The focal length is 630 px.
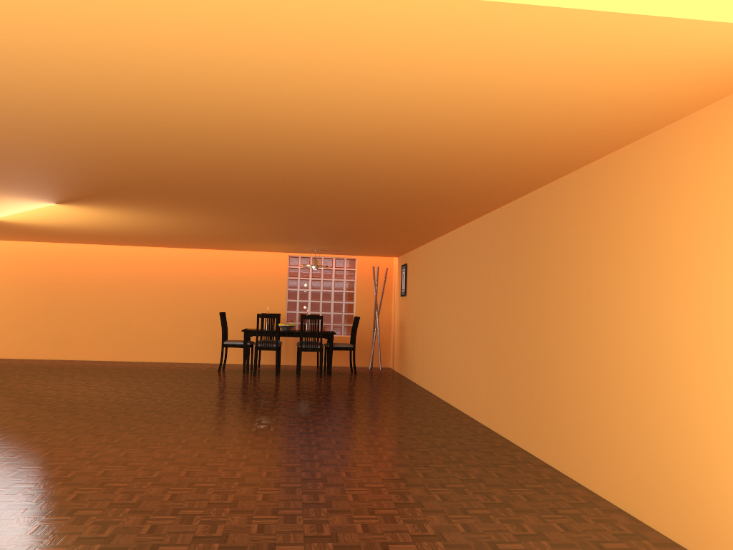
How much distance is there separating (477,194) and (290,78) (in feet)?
7.71

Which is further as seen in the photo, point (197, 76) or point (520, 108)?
point (520, 108)

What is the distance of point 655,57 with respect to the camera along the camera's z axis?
2.01m

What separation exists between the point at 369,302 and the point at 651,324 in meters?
7.39

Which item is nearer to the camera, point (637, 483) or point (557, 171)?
point (637, 483)

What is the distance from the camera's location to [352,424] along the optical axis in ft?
16.2

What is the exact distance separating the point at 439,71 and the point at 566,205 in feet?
5.85

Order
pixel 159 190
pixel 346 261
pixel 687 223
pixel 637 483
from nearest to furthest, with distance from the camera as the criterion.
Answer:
pixel 687 223 < pixel 637 483 < pixel 159 190 < pixel 346 261

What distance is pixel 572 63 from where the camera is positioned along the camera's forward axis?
2081 millimetres

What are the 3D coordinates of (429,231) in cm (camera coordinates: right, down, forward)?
(64, -44, 650)

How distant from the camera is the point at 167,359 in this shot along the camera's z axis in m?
9.66

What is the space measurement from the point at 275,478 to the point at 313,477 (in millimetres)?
194

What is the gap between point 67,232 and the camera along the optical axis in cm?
772

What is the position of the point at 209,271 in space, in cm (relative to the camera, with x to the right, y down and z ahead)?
(-243, -5, 981)

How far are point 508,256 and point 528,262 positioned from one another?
413 millimetres

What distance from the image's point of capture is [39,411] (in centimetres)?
504

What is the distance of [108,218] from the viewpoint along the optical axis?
6.33m

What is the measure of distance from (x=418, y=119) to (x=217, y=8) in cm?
116

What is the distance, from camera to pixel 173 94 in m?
2.52

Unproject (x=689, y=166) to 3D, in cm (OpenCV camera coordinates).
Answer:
(130, -43, 255)

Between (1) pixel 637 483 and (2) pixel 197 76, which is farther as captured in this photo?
(1) pixel 637 483

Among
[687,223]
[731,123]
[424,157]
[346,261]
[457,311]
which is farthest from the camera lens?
[346,261]

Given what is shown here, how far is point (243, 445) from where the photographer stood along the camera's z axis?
4061 millimetres
